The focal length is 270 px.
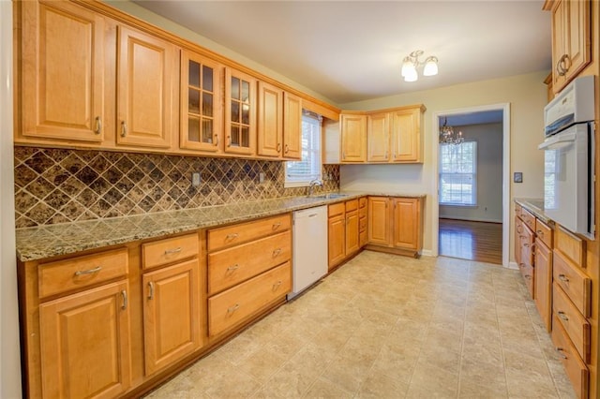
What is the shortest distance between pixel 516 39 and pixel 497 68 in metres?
0.75

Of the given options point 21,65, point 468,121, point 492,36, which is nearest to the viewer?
point 21,65

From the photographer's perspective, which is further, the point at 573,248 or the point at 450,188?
the point at 450,188

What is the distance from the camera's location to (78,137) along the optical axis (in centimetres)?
147

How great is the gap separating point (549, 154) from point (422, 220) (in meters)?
2.43

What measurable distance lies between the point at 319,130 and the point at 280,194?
1438mm

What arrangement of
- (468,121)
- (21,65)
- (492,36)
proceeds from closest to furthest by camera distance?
1. (21,65)
2. (492,36)
3. (468,121)

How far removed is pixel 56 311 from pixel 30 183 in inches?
32.7

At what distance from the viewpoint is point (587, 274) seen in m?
1.35

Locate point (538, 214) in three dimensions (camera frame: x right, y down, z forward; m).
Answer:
(1.84, 0.11, 2.11)

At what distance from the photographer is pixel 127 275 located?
1.41 metres

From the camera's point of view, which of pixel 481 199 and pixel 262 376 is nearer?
pixel 262 376

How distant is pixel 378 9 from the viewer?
2.08 metres

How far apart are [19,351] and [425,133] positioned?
4.54 meters

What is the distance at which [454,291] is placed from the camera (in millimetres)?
2863

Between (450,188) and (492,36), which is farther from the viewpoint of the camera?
(450,188)

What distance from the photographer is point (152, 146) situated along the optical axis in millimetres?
1798

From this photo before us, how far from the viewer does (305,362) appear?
1.81 meters

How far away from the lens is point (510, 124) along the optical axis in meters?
3.52

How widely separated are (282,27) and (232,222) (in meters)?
1.71

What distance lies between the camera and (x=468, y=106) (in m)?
3.77

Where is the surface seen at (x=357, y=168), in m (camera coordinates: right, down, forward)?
(1.00, -0.54, 4.74)

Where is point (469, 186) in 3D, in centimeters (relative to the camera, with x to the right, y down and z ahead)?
(455, -34, 734)
